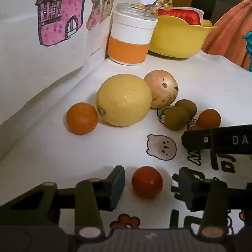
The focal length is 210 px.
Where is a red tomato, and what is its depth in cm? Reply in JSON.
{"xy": [147, 181], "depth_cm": 15.5}
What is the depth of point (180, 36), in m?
0.41
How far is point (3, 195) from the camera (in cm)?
12.2
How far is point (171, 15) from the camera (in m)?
0.43
